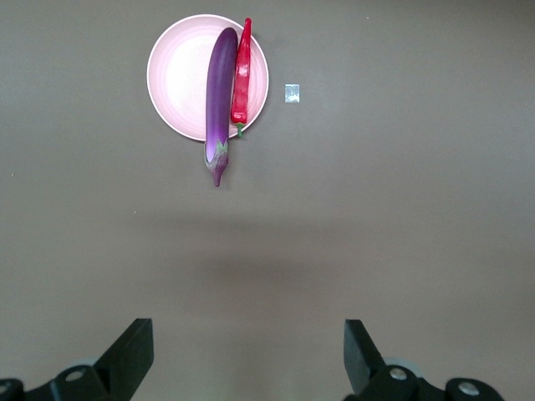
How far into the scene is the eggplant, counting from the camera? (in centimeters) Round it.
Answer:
49 centimetres
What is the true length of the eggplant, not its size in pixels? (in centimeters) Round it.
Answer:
23 centimetres
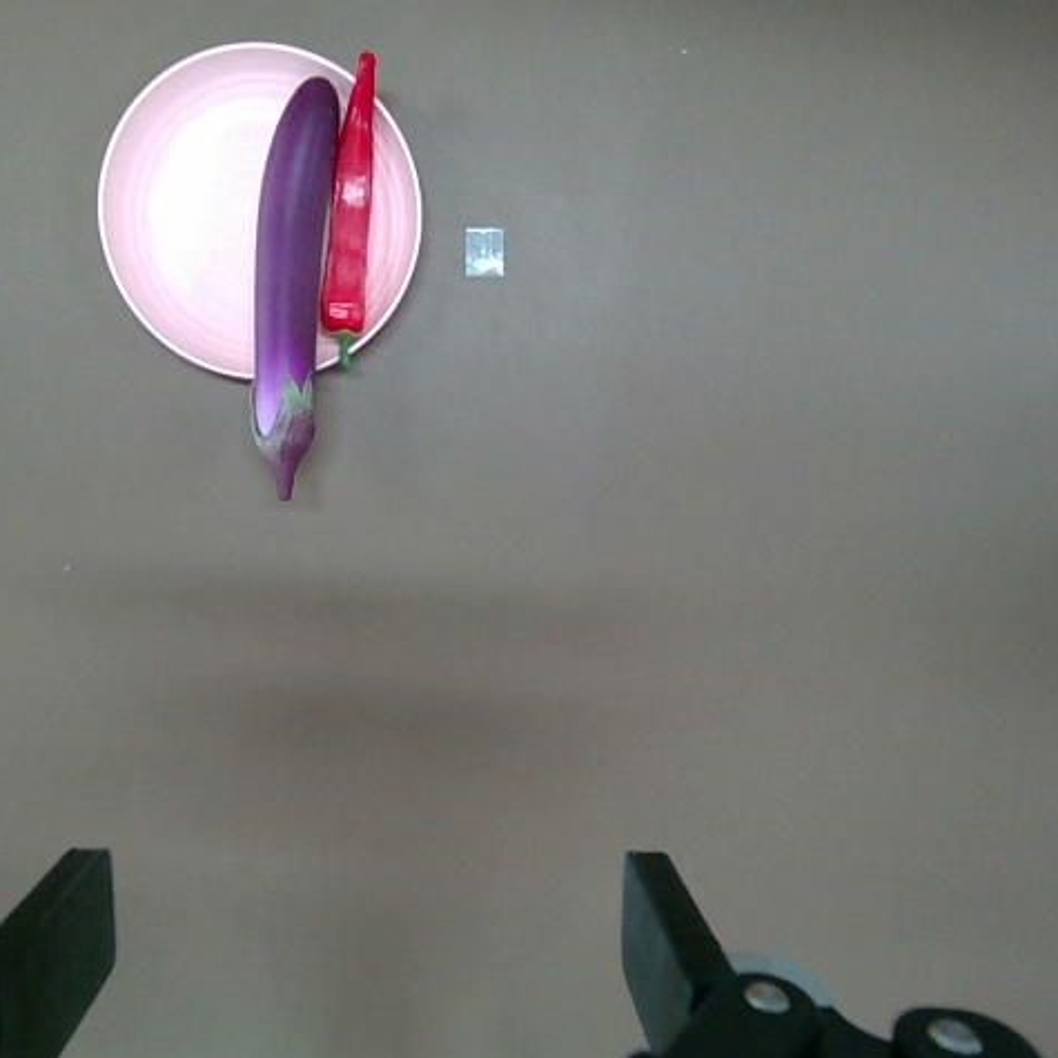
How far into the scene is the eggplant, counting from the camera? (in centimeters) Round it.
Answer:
49 centimetres
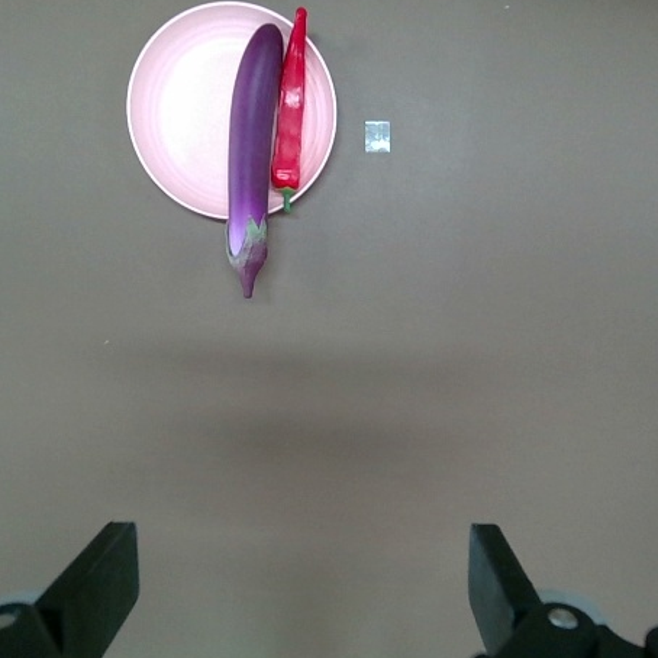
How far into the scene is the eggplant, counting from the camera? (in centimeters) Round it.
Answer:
49 centimetres
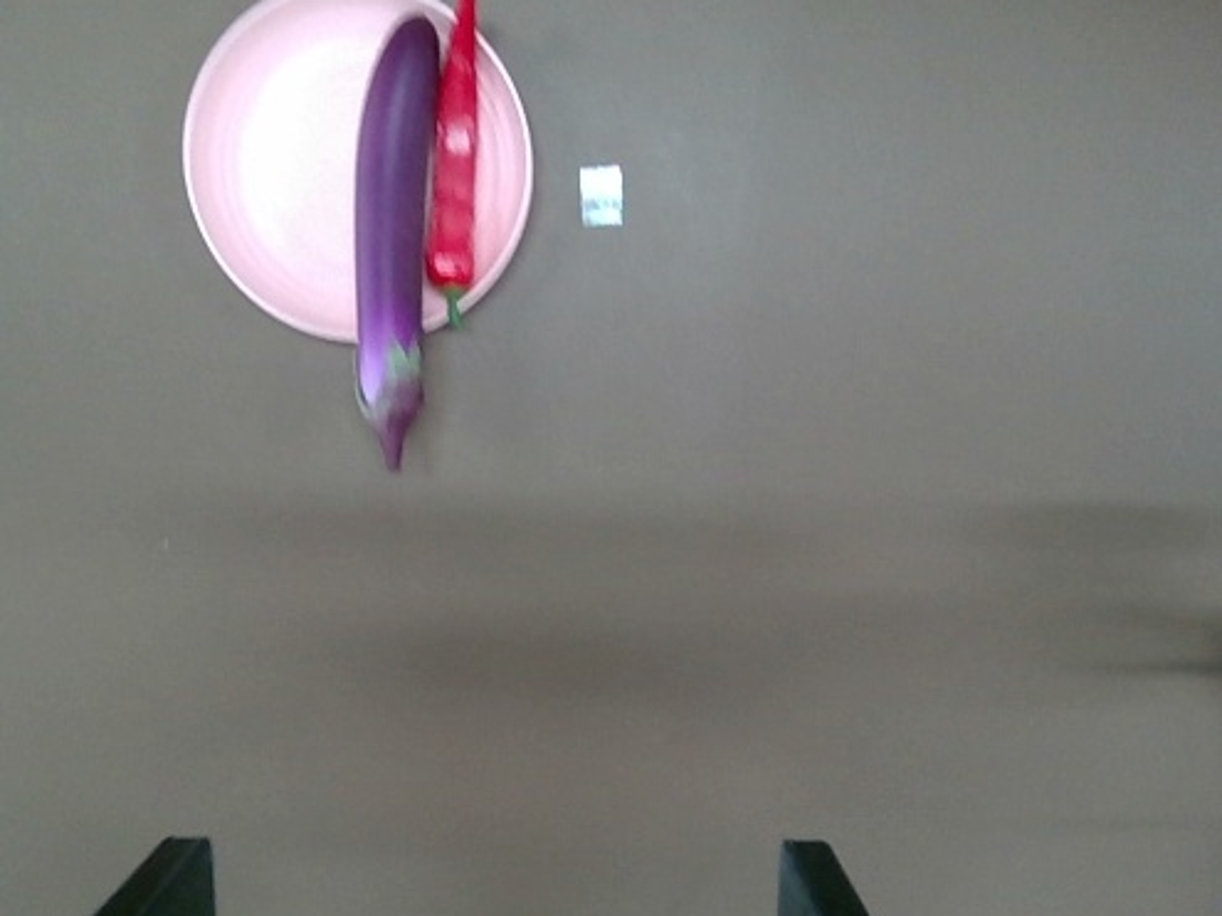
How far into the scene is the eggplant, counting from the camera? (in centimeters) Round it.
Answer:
51 centimetres
